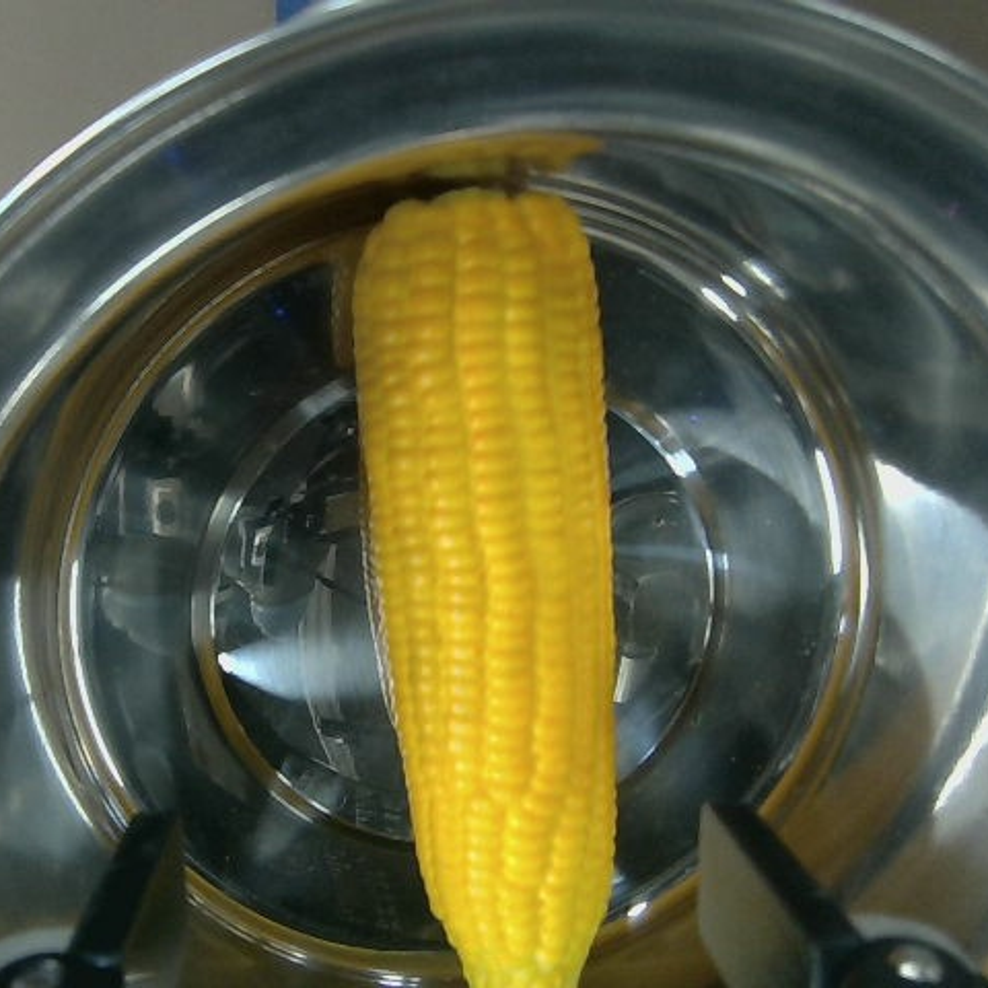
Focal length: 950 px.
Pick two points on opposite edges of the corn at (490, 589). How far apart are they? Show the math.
Physical size ≈ 4.6 cm
Edges: (375, 597), (609, 582)
Size in pixels = sqrt((609 - 375)^2 + (597 - 582)^2) = 234 px
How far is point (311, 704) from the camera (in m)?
0.242
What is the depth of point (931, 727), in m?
0.207
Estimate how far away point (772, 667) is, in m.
0.236
